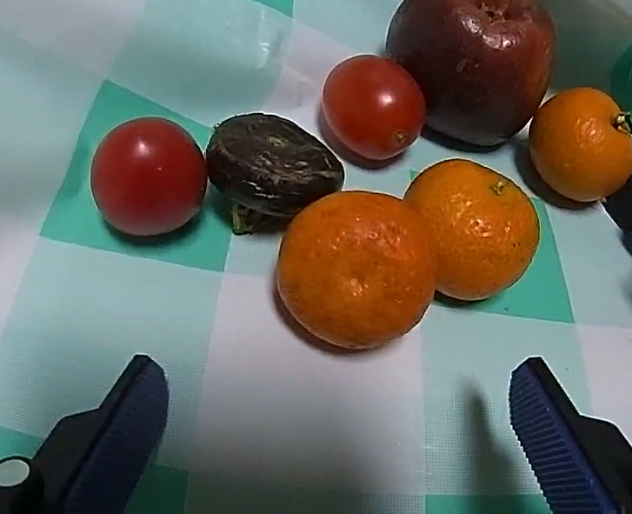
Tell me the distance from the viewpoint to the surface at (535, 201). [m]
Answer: 0.193
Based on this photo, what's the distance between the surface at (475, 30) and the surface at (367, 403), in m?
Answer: 0.127
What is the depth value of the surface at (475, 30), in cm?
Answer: 16.6
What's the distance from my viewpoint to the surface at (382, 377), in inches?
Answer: 5.5
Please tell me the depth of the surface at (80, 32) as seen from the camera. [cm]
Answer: 14.5
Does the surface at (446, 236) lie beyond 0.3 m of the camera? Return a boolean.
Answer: False
